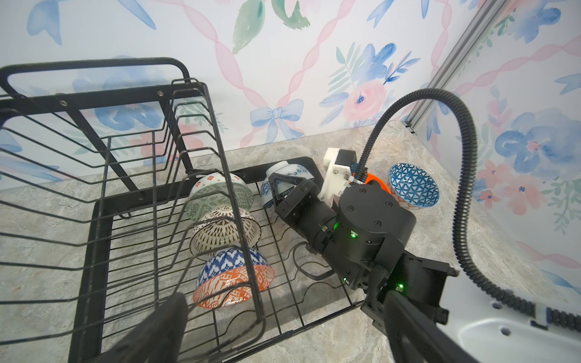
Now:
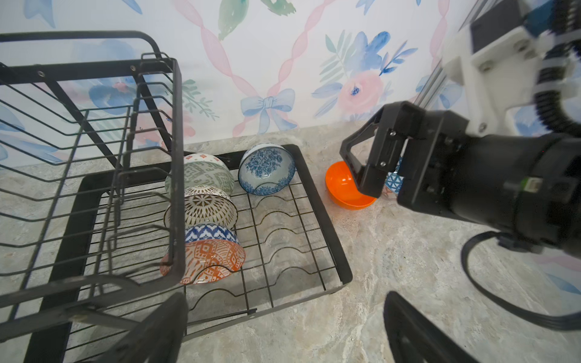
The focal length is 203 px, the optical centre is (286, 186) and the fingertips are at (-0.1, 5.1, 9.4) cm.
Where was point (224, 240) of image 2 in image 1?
[258, 265]
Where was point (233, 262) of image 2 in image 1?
[259, 282]
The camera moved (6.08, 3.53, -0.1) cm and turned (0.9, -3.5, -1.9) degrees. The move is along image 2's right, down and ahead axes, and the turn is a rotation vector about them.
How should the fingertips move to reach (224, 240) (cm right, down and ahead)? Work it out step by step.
In image 1: (258, 265)
Lens distortion: small
With the camera's turn undone = (258, 265) rotated by (-0.9, 3.5, 1.9) degrees = (268, 267)
Parallax in x = 268 - 224 = 44 px
Pixels from centre = 268 - 286 = -18 px
Depth = (focal length * move right - pixels from centre * move ahead) / parallax = (203 * 6.08 - (-18) * (-0.1)) / 44 = (1234.24 - 1.8) / 44 = 1232.44 / 44 = 28.0 cm
Right of the camera ≈ -8.4 cm
Down from the camera ≈ 7.0 cm
Offset = (right, down, depth) - fingertips = (-8.4, 7.0, 28.0) - (-0.1, 5.1, 9.4) = (-8.3, 1.9, 18.6) cm
Would the fingertips close on that exact spot? no
